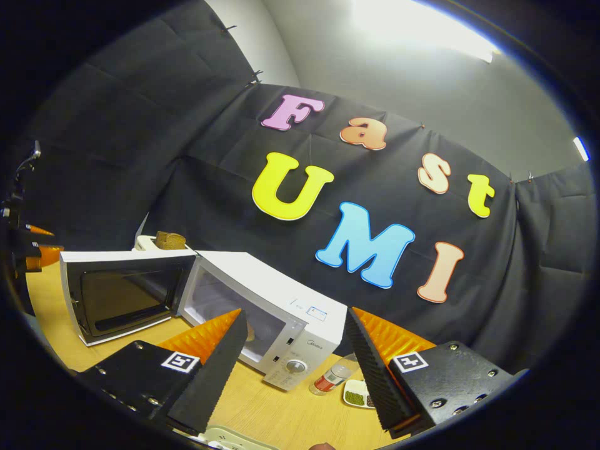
The segment joining the spot at (368, 352) and the microwave seen at (271, 300) has a length of 32.9 centimeters.
The distance from the camera to the spot at (290, 296) is 45.5 centimeters.
Of the two, the spot at (425, 202) and the spot at (280, 347), the one nearest the camera is the spot at (280, 347).
